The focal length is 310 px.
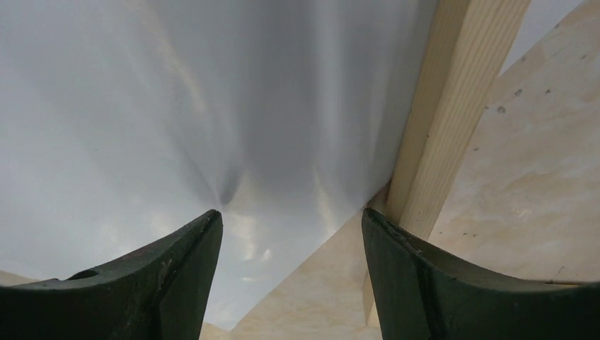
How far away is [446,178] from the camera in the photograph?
11.9 centimetres

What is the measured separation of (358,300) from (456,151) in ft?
0.466

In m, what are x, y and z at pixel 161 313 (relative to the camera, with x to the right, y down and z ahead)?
(-0.037, 0.038, 0.082)

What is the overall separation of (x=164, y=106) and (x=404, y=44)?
9.1cm

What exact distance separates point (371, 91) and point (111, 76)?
0.314ft

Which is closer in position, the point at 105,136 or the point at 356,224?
the point at 105,136

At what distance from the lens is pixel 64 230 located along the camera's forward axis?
0.175m

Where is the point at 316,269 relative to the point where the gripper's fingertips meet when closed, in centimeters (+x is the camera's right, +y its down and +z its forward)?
(1.4, 4.0, 4.0)

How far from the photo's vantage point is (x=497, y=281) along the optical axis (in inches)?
2.58

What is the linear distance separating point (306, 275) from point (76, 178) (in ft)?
0.452

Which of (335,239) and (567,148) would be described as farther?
(335,239)

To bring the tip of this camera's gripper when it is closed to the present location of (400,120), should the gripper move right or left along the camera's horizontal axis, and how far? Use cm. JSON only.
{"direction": "right", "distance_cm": 4.3}

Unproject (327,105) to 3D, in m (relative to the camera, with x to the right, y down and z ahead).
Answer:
(0.010, -0.025, 0.116)

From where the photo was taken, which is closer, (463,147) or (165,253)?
(165,253)

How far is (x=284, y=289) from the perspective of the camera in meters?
0.207

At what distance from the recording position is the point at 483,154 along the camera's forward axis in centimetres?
12.8

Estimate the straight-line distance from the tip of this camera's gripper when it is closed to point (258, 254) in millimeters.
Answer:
49

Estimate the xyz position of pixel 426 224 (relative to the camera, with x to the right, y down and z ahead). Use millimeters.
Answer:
(55, 23, 134)

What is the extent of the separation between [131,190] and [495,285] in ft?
0.501

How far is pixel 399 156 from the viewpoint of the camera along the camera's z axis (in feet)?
0.421

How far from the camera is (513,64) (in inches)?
4.04

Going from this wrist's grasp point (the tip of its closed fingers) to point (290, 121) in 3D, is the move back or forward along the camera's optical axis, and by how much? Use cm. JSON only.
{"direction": "back", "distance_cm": 2.8}

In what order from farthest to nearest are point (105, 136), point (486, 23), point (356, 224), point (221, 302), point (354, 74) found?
point (221, 302) → point (356, 224) → point (105, 136) → point (354, 74) → point (486, 23)

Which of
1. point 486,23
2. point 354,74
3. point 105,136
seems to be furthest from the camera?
point 105,136

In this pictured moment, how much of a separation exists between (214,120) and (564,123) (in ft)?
0.448

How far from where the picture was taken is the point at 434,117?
104 millimetres

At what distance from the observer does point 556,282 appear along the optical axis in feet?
0.613
